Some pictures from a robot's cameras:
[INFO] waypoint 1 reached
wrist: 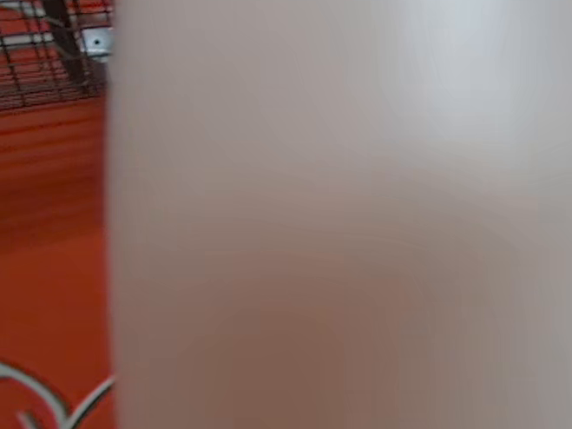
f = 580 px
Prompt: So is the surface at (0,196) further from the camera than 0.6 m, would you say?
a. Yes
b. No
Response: b

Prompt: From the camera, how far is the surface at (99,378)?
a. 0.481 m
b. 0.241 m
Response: a

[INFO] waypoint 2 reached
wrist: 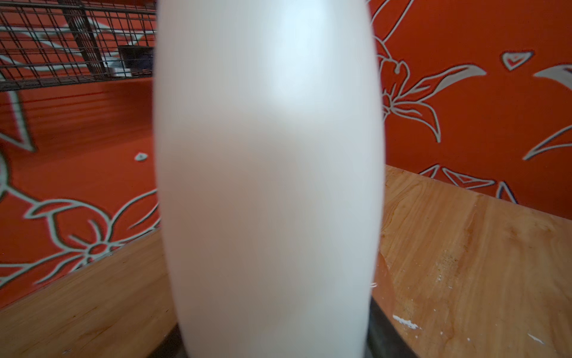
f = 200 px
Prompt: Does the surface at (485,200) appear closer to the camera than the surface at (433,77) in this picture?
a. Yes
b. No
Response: a

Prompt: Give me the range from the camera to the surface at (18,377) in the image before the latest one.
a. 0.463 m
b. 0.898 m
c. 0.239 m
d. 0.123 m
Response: a

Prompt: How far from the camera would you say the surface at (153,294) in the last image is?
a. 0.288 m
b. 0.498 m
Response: a

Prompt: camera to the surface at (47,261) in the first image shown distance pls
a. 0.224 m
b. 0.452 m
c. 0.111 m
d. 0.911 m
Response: b

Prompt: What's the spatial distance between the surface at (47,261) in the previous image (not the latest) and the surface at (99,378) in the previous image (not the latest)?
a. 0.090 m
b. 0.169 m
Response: a

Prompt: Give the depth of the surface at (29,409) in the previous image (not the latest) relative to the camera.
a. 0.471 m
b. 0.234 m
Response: a

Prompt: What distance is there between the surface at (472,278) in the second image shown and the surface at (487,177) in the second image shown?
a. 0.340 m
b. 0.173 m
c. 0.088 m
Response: a

